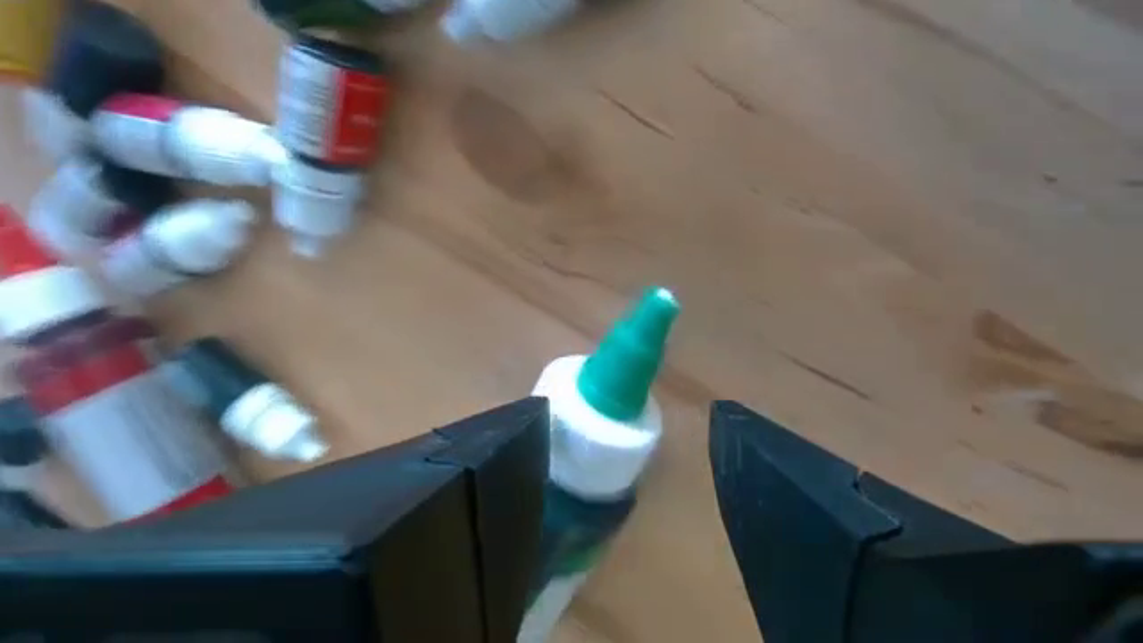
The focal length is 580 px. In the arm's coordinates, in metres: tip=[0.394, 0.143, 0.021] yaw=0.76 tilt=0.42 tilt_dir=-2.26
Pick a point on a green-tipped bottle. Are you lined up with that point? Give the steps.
Green-tipped bottle: pixel (606, 415)
Spot straight below the gripper: (656, 395)
Offset right in the image ≈ -0.009 m
Offset up in the image ≈ -0.004 m
Image right, in the arm's axes = (cos(yaw), sin(yaw)) = (cos(0.76), sin(0.76)) = (0.725, 0.689)
Image up, in the arm's axes = (-sin(yaw), cos(yaw)) = (-0.689, 0.725)
Move = offset right × image right + offset up × image up = -0.009 × (0.725, 0.689) + (-0.004) × (-0.689, 0.725) = (-0.004, -0.009) m
New position = tip + move = (0.394, 0.143) + (-0.004, -0.009) = (0.390, 0.134) m
Length of the move = √((-0.004)² + (-0.009)²) = 0.010 m
Lined up (within 0.02 m)? 0.010 < 0.02, so yes
